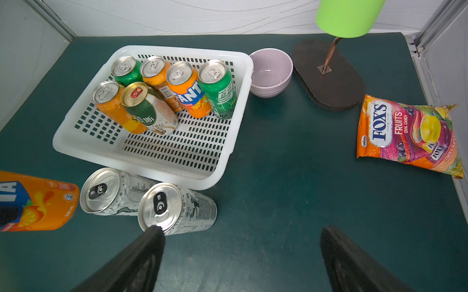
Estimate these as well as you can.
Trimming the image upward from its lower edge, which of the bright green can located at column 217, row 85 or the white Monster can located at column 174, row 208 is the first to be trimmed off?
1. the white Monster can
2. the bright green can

1. the white Monster can

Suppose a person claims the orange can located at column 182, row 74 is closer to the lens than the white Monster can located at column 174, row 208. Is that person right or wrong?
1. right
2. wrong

2. wrong

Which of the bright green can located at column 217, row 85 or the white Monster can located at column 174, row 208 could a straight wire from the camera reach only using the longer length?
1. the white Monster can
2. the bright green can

2. the bright green can

